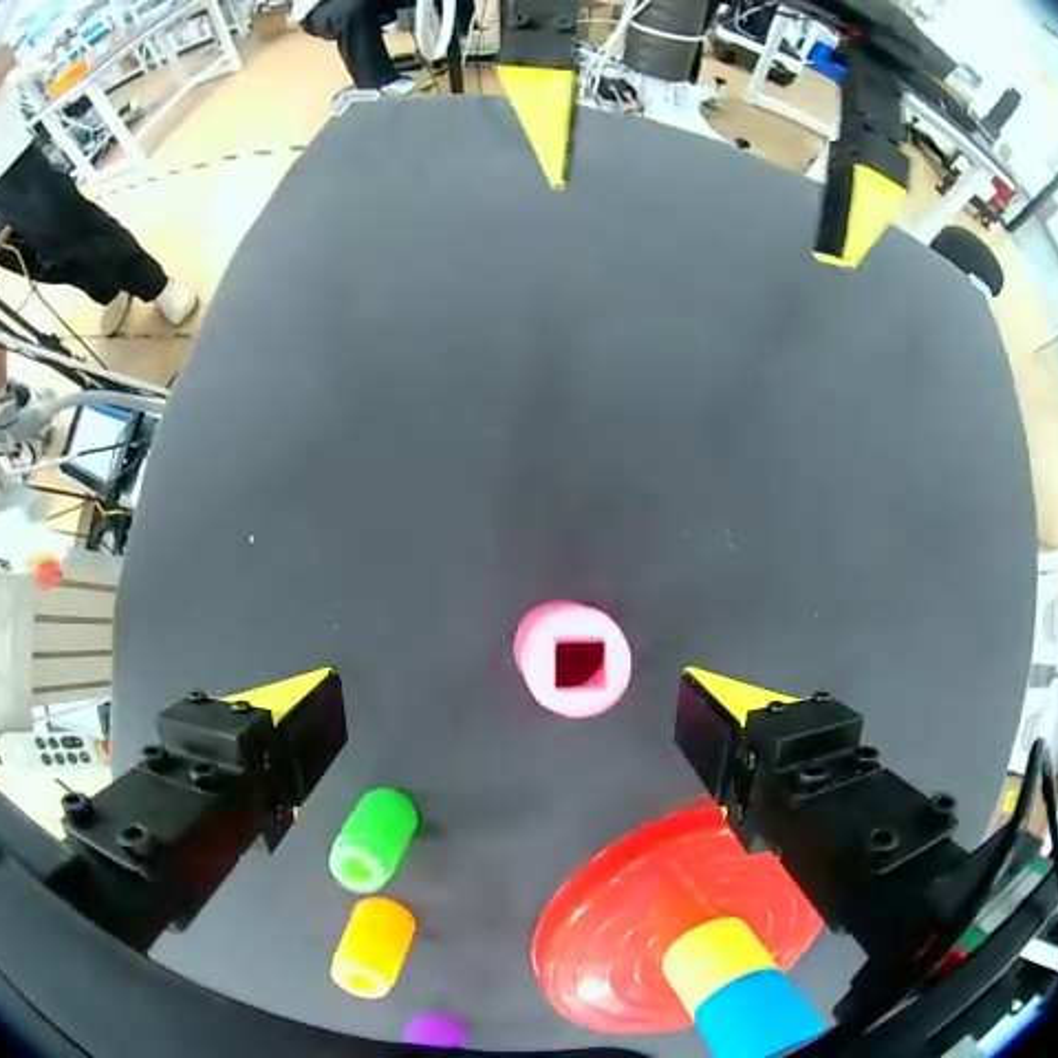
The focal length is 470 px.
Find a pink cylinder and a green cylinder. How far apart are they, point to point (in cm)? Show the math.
Pink cylinder: pixel (569, 649), depth ≈ 14.0 cm
Green cylinder: pixel (369, 847), depth ≈ 12.7 cm
Difference across the image ≈ 10.3 cm
Depth difference = 14.0 - 12.7 = 1.3 cm
Total distance = √(difference across the image² + depth difference²) = √(10.3² + 1.3²) = 10.4 cm
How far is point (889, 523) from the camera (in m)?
0.203
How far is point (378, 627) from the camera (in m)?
0.189
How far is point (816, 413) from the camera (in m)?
0.213
